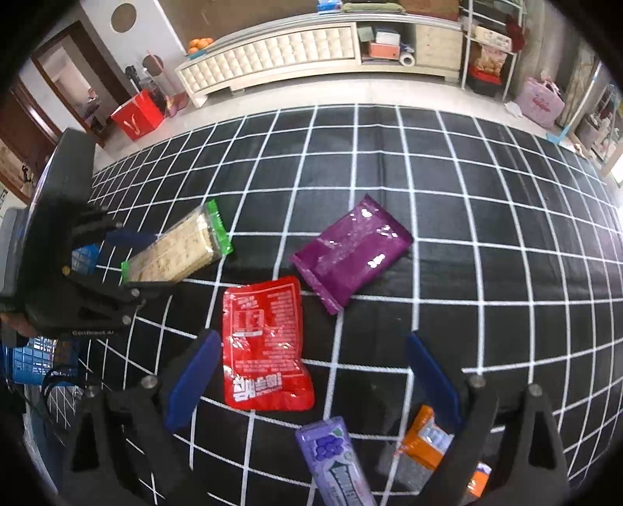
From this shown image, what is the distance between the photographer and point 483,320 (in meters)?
0.134

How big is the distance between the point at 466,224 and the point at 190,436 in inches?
11.32

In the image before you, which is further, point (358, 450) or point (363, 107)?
point (363, 107)

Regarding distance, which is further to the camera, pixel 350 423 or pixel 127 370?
pixel 127 370

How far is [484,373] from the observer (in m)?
0.120

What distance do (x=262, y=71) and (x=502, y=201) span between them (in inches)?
58.93

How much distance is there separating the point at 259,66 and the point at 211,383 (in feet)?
5.119

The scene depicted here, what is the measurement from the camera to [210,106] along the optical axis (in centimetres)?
125.6

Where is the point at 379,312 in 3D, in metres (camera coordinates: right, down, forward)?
(0.045, 0.032, 0.154)

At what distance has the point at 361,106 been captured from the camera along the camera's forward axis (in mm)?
246

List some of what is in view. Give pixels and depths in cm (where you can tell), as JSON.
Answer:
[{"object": "long cream cabinet", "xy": [272, 51]}, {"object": "red bag", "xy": [136, 115], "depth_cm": 119.4}, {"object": "dark doorway", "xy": [74, 81]}, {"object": "brown wall", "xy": [241, 15]}, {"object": "black mat", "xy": [486, 202], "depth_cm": 16.6}, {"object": "pale floor", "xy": [311, 91], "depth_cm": 104.2}]

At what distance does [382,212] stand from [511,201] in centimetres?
13.8

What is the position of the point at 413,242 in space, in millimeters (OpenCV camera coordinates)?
(75, -16, 164)

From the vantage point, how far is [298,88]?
1.084 m

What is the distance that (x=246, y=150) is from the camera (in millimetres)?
250

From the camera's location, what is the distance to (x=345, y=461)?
0.103m

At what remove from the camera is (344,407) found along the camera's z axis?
0.134 metres

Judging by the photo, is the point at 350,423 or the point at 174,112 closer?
the point at 350,423
